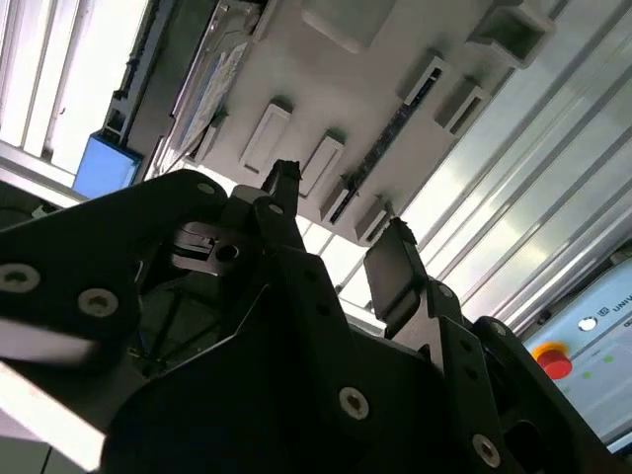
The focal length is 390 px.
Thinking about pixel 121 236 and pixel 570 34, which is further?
pixel 570 34

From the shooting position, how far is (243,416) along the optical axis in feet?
0.21

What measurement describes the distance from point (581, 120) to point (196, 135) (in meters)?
0.29

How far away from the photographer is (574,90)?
0.30 metres

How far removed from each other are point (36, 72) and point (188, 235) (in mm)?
282

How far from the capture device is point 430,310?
10.8 cm

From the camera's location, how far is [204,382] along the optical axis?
65mm

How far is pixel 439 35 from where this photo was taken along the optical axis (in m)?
0.27

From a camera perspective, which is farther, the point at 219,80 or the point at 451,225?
the point at 451,225

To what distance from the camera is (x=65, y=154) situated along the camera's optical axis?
316 mm

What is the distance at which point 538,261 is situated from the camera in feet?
1.23

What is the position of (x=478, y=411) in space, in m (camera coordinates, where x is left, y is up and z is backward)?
(-0.032, -0.034, -0.075)

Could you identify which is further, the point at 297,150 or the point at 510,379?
the point at 297,150

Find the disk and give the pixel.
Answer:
(209, 83)

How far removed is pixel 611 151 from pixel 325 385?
36.9cm

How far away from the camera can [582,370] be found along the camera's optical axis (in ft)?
1.34

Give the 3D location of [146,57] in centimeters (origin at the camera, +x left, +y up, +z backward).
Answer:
(6.0, 6.4, -13.9)

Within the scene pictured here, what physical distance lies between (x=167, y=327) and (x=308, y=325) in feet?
4.30
